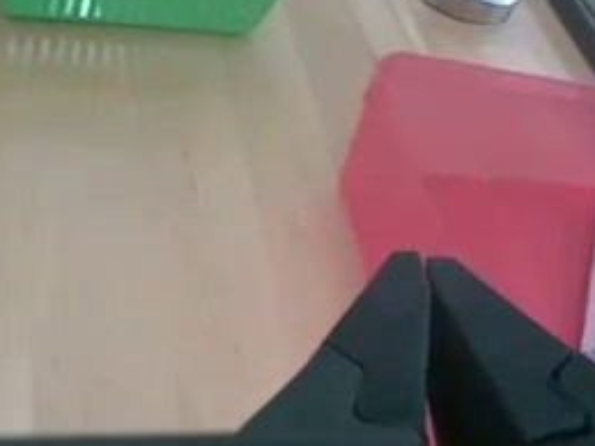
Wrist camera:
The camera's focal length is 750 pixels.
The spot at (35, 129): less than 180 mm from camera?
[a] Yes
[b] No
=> b
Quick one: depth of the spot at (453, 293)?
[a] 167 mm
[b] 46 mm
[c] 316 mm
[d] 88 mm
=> d
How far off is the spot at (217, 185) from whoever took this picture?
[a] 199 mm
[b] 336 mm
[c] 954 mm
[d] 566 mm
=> b
